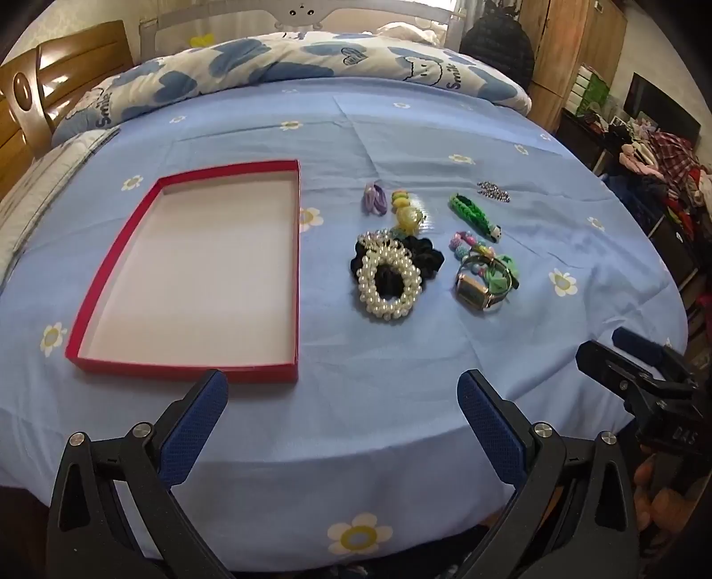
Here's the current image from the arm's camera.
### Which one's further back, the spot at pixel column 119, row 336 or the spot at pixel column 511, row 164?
the spot at pixel column 511, row 164

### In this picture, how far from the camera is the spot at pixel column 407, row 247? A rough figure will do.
26 cm

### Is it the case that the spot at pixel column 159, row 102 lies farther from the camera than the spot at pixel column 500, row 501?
yes

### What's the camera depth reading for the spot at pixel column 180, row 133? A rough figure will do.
46 cm

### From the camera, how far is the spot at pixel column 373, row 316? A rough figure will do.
22 cm

